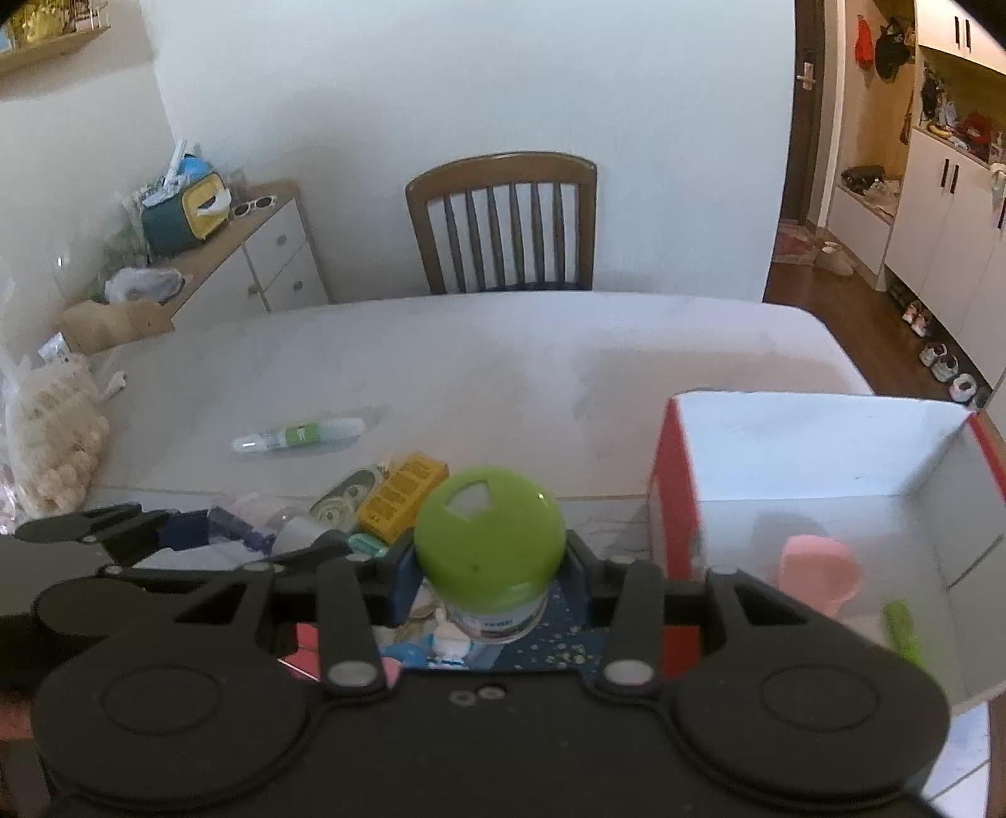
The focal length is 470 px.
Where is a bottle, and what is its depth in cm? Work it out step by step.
Location: (488, 547)
Edges: (433, 588), (560, 512)
Size in the image = sqrt((560 - 433)**2 + (588 - 512)**2) = 148 px
Actual size ~ 4.0 cm
Distance = focal length * actual size / size in the image = 470 * 4.0 / 148 = 12.7 cm
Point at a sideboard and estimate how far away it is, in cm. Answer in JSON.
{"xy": [251, 258], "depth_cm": 88.4}
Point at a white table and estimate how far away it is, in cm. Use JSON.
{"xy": [503, 358], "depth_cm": 47.7}
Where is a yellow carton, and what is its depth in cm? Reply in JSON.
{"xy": [403, 487], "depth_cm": 34.0}
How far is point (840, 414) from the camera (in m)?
0.26
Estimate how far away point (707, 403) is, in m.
0.27
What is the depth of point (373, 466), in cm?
38.0
